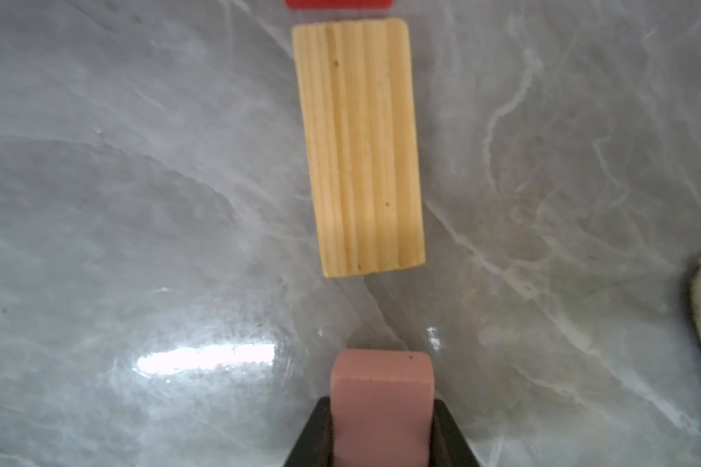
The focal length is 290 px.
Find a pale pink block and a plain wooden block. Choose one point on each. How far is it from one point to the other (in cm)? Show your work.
Pale pink block: at (381, 382), depth: about 8.3 cm
Plain wooden block: at (352, 57), depth: about 7.3 cm
Offset in the image plane: about 8.0 cm
Depth offset = 8.3 - 7.3 = 1.0 cm
Total distance = sqrt(offset in the image plane^2 + depth offset^2) = sqrt(8.0^2 + 1.0^2) = 8.1 cm
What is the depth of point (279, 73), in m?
0.084
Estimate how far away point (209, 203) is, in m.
0.088
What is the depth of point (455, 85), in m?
0.091
